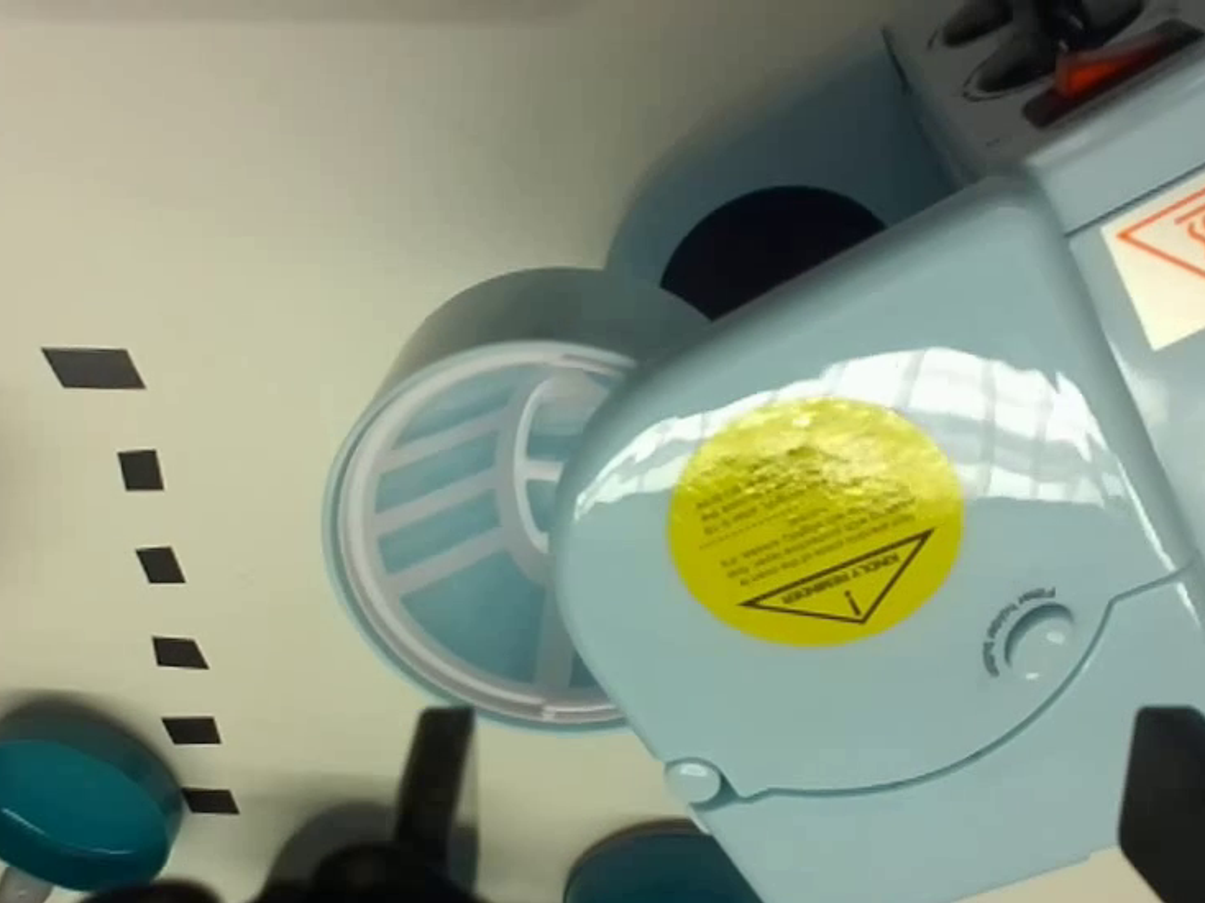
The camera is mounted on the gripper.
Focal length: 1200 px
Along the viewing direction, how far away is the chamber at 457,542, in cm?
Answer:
33.2
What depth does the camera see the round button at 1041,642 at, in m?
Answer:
0.277
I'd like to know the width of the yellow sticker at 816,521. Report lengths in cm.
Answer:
6.4
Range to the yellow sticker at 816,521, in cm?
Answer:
26.8
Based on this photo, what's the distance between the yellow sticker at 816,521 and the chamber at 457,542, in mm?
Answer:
107
